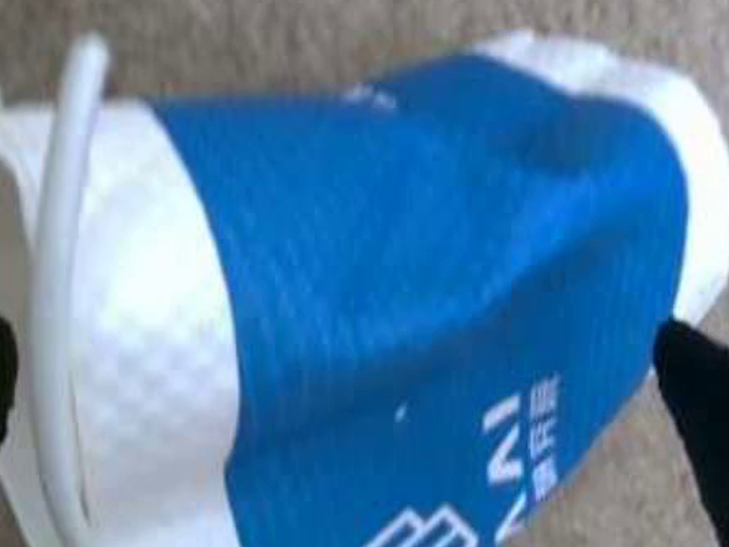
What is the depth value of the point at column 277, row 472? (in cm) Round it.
Approximately 11 cm.

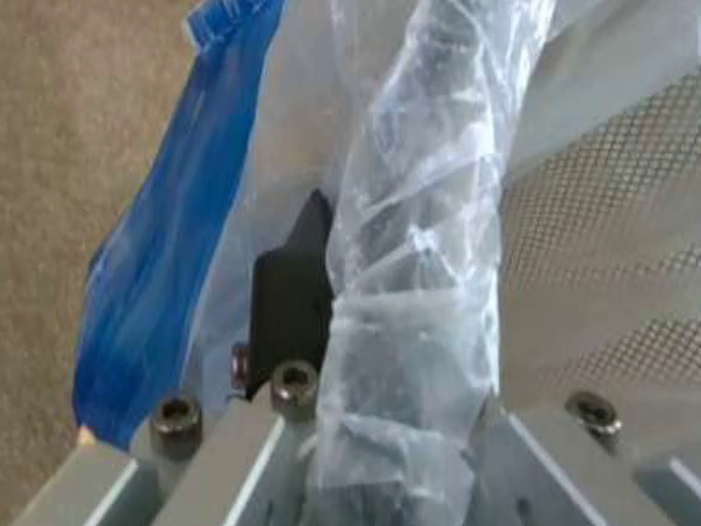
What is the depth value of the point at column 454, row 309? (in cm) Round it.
Approximately 10 cm.

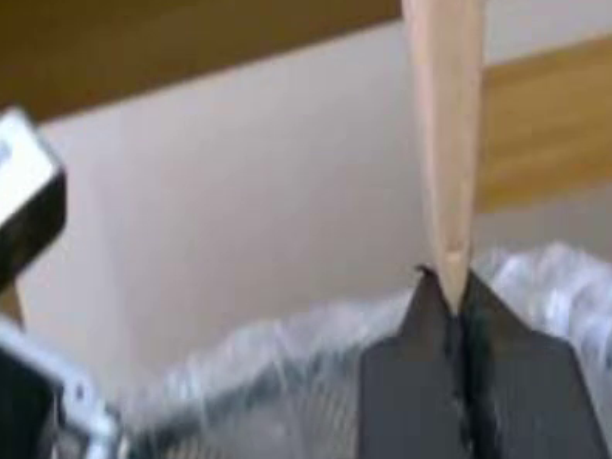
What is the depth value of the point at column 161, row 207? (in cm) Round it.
Approximately 133 cm.

